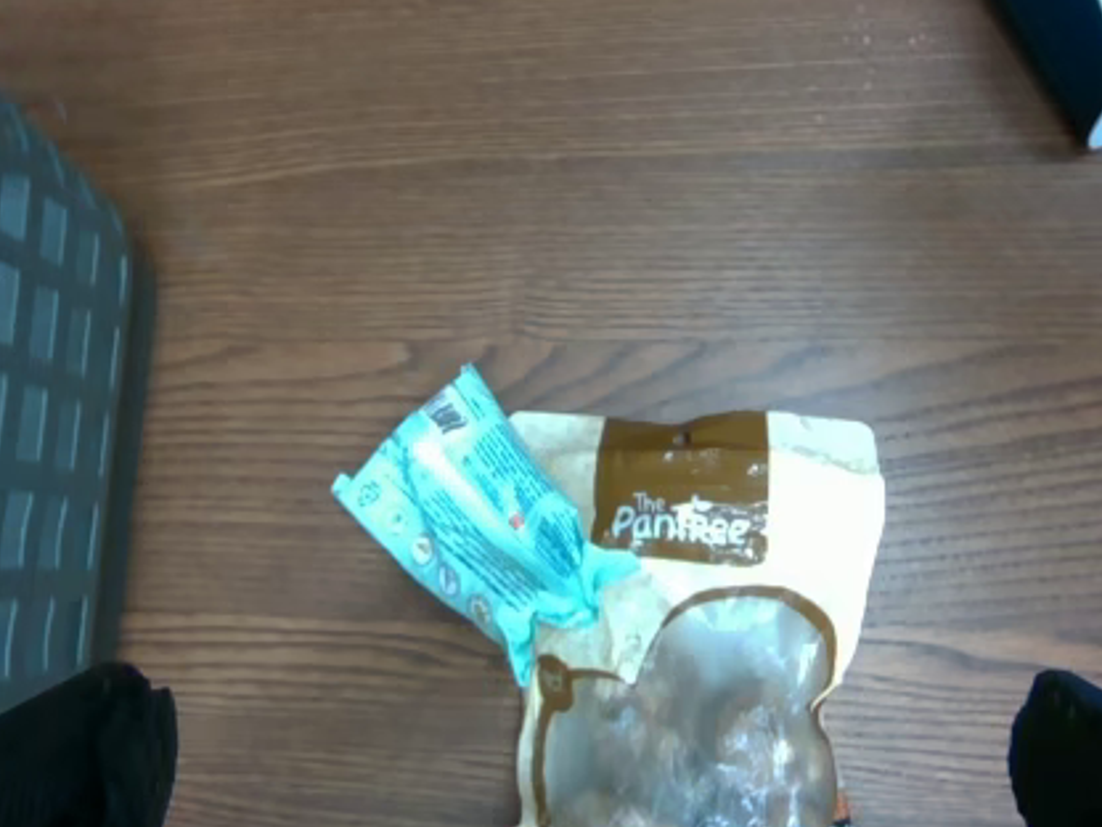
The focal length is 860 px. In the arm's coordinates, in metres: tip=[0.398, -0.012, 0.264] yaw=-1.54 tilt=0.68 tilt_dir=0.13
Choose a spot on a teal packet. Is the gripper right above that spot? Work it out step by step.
Teal packet: pixel (451, 499)
Where the gripper would land: (613, 637)
Error right in the image ≈ -0.063 m
Error up in the image ≈ 0.051 m
Image right, in the arm's axes = (cos(yaw), sin(yaw)) = (cos(-1.54), sin(-1.54)) = (0.031, -1.000)
Image up, in the arm's axes = (-sin(yaw), cos(yaw)) = (1.000, 0.031)
Move = error right · image right + error up · image up = -0.063 · (0.031, -1.000) + 0.051 · (1.000, 0.031) = (0.049, 0.065) m
Goal = tip + move = (0.398, -0.012) + (0.049, 0.065) = (0.447, 0.053) m
Distance to move = √(0.049² + 0.065²) = 0.081 m
Lined up (within 0.02 m)? 0.081 ≥ 0.02, so no
